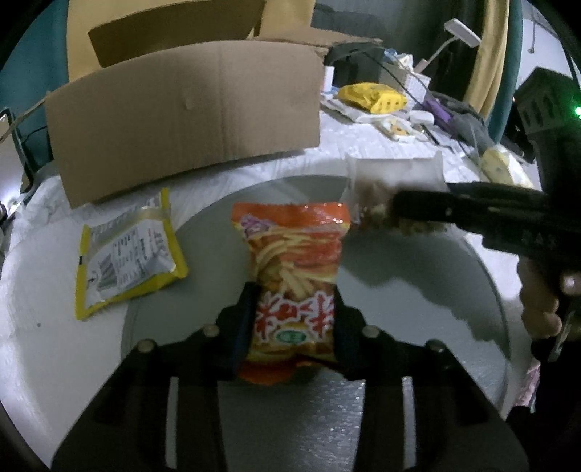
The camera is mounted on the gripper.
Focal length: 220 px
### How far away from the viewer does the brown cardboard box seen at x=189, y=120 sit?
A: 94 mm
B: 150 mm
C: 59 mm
B

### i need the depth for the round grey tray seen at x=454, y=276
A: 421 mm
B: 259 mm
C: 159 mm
C

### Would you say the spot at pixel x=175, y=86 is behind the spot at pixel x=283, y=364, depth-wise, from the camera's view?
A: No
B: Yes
B

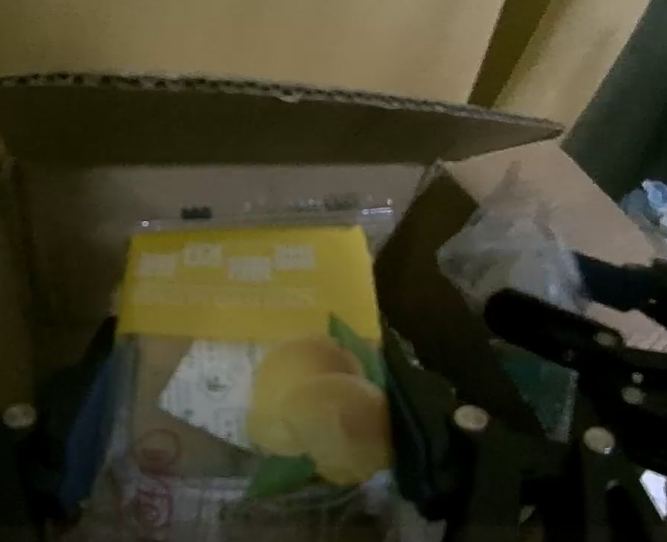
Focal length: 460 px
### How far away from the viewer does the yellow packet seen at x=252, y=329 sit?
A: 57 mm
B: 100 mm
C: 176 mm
B

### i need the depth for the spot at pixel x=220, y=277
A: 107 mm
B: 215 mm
A

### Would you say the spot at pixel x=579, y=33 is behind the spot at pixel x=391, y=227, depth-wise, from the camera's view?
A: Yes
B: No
B

